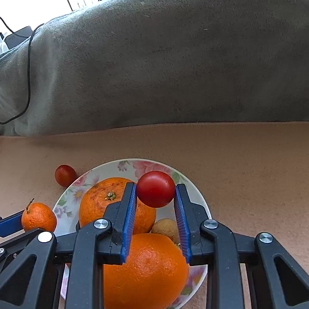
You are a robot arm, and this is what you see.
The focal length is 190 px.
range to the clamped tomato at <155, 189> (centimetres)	11
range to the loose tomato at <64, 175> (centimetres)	23
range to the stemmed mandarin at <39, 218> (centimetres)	13
